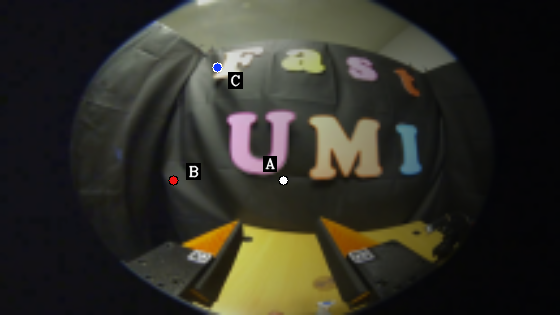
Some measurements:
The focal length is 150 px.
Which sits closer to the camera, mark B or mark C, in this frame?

Mark B.

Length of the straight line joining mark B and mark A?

About 603 mm.

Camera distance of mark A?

About 593 mm.

